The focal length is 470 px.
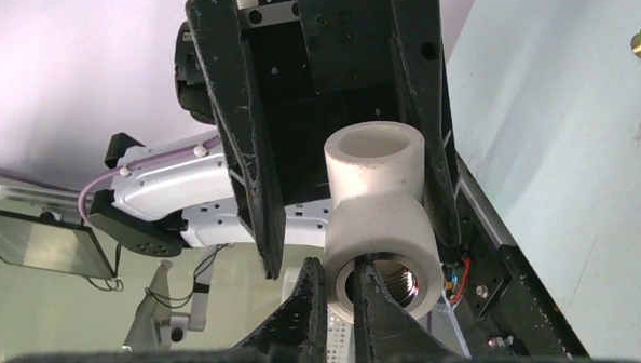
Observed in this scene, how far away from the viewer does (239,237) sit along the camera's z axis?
0.517m

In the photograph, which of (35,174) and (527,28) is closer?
(527,28)

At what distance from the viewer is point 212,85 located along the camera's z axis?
0.639 ft

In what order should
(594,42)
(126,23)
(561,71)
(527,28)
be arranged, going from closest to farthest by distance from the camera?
1. (594,42)
2. (561,71)
3. (527,28)
4. (126,23)

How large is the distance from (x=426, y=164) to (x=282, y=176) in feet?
0.278

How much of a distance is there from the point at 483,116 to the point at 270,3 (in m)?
0.437

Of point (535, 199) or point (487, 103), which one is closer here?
point (535, 199)

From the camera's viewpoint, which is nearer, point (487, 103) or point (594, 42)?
point (594, 42)

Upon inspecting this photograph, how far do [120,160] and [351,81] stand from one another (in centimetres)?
33.2

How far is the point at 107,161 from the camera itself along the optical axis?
480 mm

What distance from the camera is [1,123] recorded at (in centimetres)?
76.2

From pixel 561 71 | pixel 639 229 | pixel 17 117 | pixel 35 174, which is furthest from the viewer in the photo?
pixel 35 174

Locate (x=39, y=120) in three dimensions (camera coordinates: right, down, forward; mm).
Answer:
(-445, -96, 763)

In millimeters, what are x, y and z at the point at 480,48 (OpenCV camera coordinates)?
(218, -181, 630)

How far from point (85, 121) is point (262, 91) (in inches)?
25.62

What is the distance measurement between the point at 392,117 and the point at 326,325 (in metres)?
0.149

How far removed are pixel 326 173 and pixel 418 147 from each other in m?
0.086

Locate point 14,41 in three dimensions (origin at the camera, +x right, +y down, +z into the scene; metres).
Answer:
(-0.435, -0.198, 0.694)

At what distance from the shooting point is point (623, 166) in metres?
0.364

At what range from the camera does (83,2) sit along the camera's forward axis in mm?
671

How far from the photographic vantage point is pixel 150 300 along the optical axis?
87.4 centimetres

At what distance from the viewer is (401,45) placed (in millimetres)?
190

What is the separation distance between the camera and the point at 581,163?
16.13 inches
